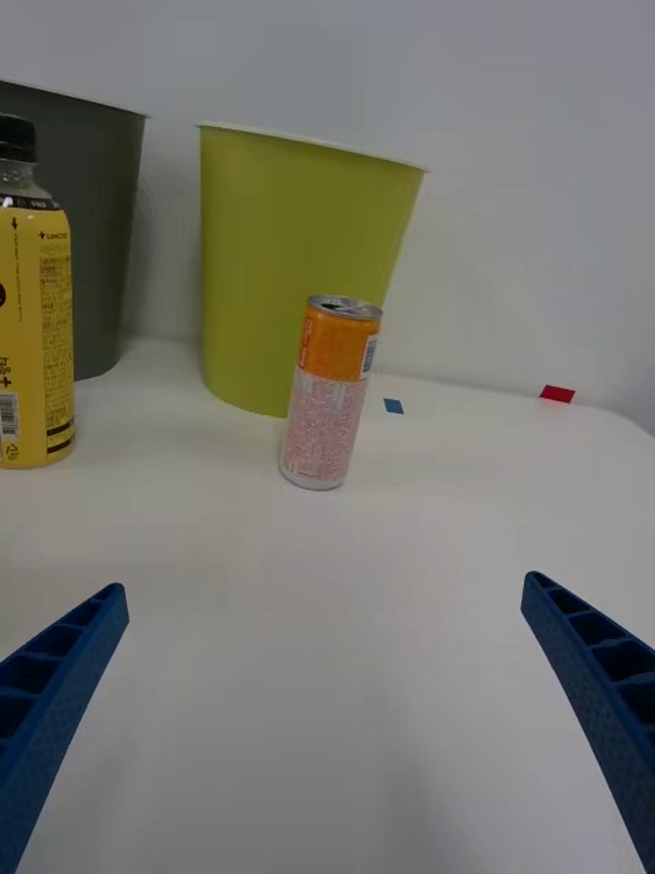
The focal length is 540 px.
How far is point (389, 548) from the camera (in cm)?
35.3
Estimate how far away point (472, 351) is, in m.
0.668
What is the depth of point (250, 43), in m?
0.506
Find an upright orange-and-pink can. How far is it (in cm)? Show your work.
Pixel: (329, 395)
Edges: (311, 490), (346, 298)
Apparent span = √((346 − 311)² + (490 − 298)²) = 195 px
Physical span ≈ 14.0 cm
Depth = focal length × physical span ÷ apparent span = 540 × 14.0 ÷ 195 = 38.8 cm
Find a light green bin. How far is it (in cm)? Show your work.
Pixel: (294, 260)
Edges: (254, 411), (313, 143)
Apparent span = √((313 − 254)² + (411 − 143)²) = 274 px
Physical span ≈ 22.9 cm
Depth = focal length × physical span ÷ apparent span = 540 × 22.9 ÷ 274 = 45.1 cm
